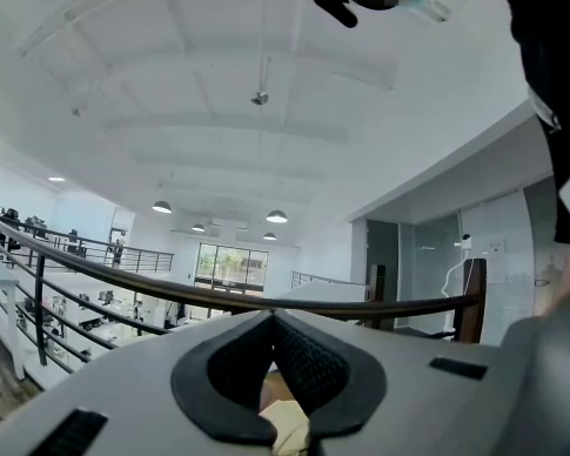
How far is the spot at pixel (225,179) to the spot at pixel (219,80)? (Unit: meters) 3.08
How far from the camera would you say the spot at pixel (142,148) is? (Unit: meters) 3.56
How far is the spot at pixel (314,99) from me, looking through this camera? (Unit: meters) 2.43
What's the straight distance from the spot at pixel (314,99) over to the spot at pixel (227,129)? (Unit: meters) 1.79
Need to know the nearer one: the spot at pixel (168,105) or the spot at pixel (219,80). spot at pixel (219,80)
